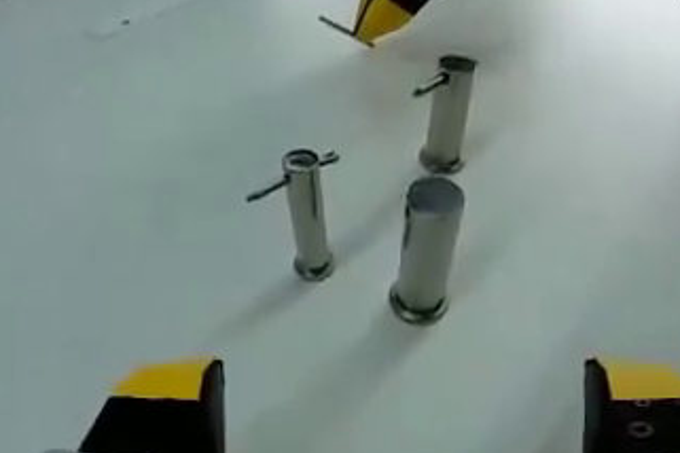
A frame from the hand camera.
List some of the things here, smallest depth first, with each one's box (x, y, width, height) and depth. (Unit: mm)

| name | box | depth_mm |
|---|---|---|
| silver metal cylinder | [390, 176, 74, 148] | 144 |
| silver metal cylinder | [282, 148, 51, 134] | 162 |
| silver metal cylinder | [415, 55, 62, 119] | 249 |

